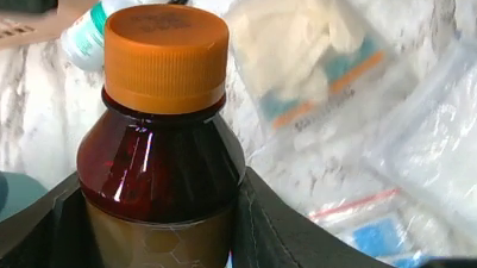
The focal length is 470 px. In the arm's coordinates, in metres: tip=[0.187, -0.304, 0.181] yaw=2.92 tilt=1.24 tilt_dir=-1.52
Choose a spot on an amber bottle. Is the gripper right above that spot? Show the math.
Amber bottle: pixel (161, 160)
Going straight down, the gripper lands at: (340, 209)
Error right in the picture: about 0.028 m (measured parallel to the ground, though from here the point appears left of the landing spot)
Error up in the picture: about -0.003 m
Picture right, in the arm's axes = (cos(yaw), sin(yaw)) = (cos(2.92), sin(2.92)) = (-0.976, 0.220)
Picture up, in the arm's axes = (-sin(yaw), cos(yaw)) = (-0.220, -0.976)
Move = error right * picture right + error up * picture up = 0.028 * (-0.976, 0.220) + (-0.003) * (-0.220, -0.976) = (-0.027, 0.009) m
Goal = tip + move = (0.187, -0.304) + (-0.027, 0.009) = (0.160, -0.295) m
Length of the move = sqrt((-0.027)^2 + 0.009^2) = 0.028 m
Lined up (within 0.02 m)? 0.028 >= 0.02, so no
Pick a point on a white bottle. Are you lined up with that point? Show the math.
White bottle: pixel (83, 36)
Going straight down, the gripper lands at: (340, 209)
Error right in the picture: about -0.183 m
Error up in the picture: about 0.146 m
Picture right, in the arm's axes = (cos(yaw), sin(yaw)) = (cos(2.92), sin(2.92)) = (-0.976, 0.220)
Picture up, in the arm's axes = (-sin(yaw), cos(yaw)) = (-0.220, -0.976)
Move = error right * picture right + error up * picture up = -0.183 * (-0.976, 0.220) + 0.146 * (-0.220, -0.976) = (0.146, -0.183) m
Goal = tip + move = (0.187, -0.304) + (0.146, -0.183) = (0.333, -0.487) m
Length of the move = sqrt(0.146^2 + (-0.183)^2) = 0.234 m
Lined up (within 0.02 m)? 0.234 >= 0.02, so no
